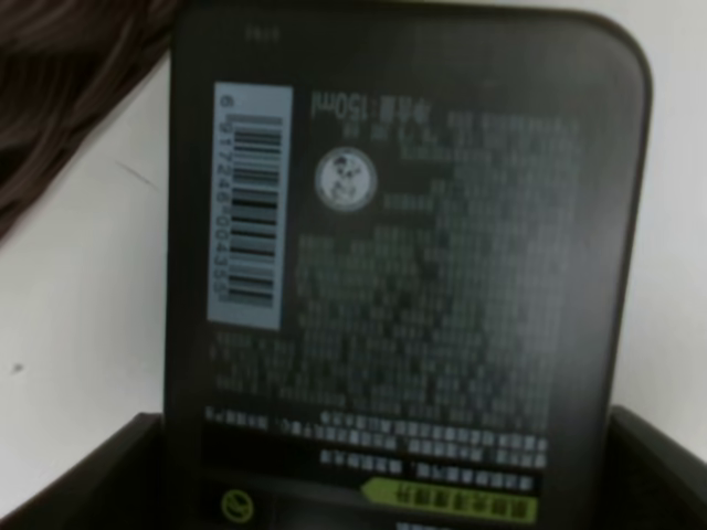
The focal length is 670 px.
Query: At what distance from the camera does the dark bottle at (403,277) appear? Answer in a sentence.
Result: The picture puts the dark bottle at (403,277) at a depth of 9.2 cm.
Query: Depth reading at the spot at pixel (136,430)? Answer in a sentence.
Result: From the lens, the spot at pixel (136,430) is about 11.0 cm away.
Query: From where the camera stands, is the spot at pixel (141,332) or the spot at pixel (224,423) closer? Answer in a sentence.
Result: For the spot at pixel (141,332) versus the spot at pixel (224,423), closer to the camera is the spot at pixel (224,423).
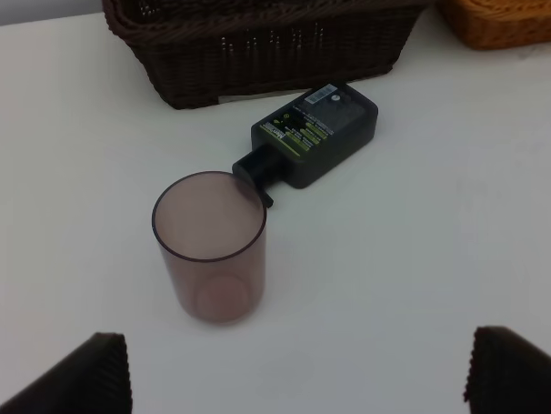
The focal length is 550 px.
Query: At what distance from the camera does the dark brown basket at (261,55) appear? Answer in a sentence.
Result: The picture puts the dark brown basket at (261,55) at a depth of 49.8 cm.
Query: Depth reading at the dark green-black bottle at (310,134)? Answer in a sentence.
Result: From the lens, the dark green-black bottle at (310,134) is about 45.8 cm away.
Query: From where the camera stands, is the spot at pixel (191,41) or the translucent mauve cup at (210,247) closer? Answer in a sentence.
Result: For the spot at pixel (191,41) versus the translucent mauve cup at (210,247), closer to the camera is the translucent mauve cup at (210,247).
